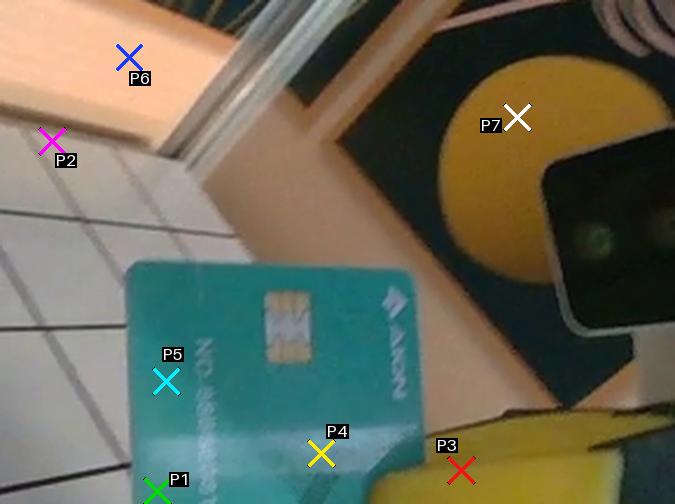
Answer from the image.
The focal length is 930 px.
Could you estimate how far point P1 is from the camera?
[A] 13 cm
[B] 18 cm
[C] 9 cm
A

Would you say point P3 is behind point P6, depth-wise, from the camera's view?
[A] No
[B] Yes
A

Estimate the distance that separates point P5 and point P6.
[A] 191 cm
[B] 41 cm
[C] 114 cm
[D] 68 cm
D

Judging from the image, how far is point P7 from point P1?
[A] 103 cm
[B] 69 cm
B

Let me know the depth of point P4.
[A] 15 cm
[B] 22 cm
A

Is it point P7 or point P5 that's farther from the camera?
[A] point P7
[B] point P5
A

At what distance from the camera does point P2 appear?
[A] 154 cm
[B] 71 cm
B

